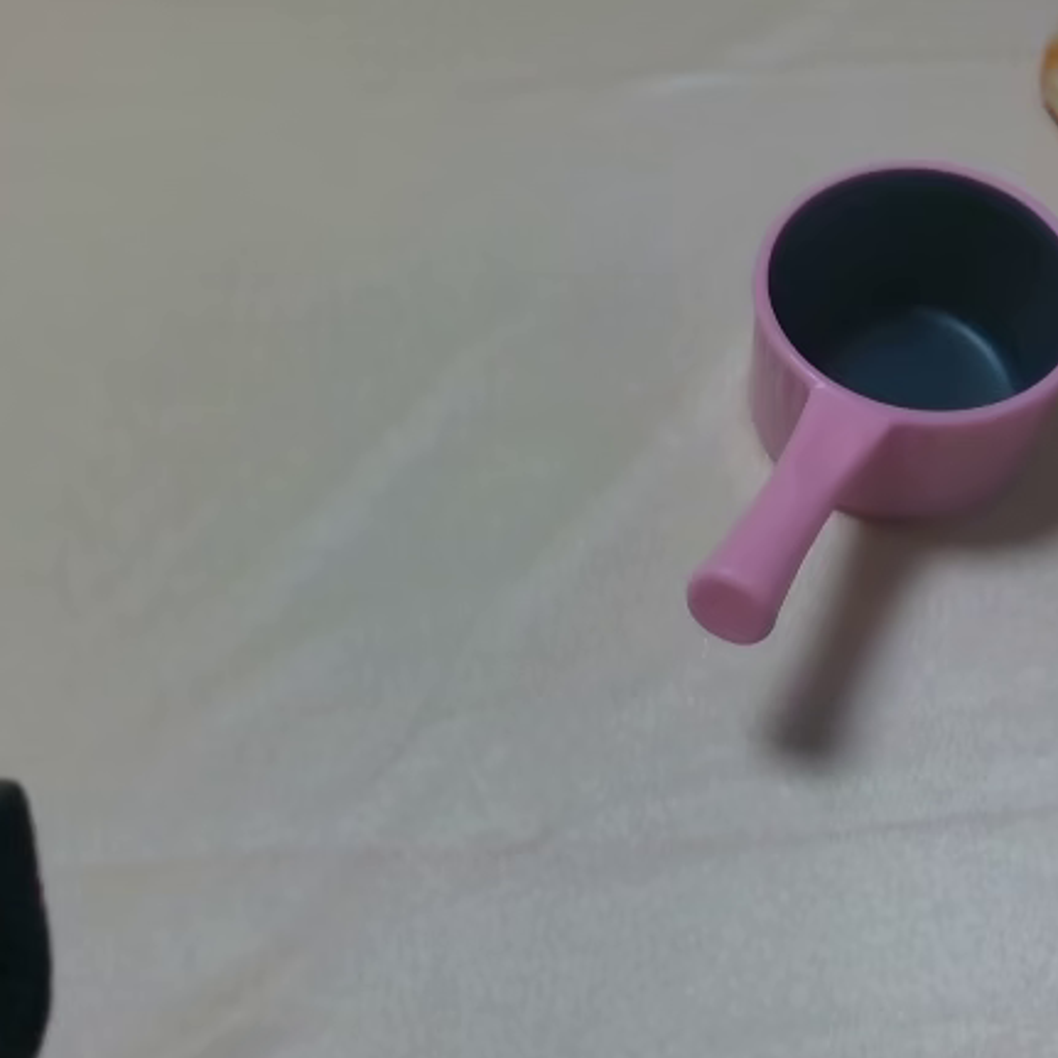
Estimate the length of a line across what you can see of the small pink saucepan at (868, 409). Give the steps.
True size ≈ 7.4 cm
Endpoints: (752, 384), (1030, 445)
Size in the image = √((1030 - 752)² + (445 - 384)²) = 285 px
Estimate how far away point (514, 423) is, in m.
0.435
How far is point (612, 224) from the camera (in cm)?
47.4
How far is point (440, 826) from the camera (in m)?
0.373
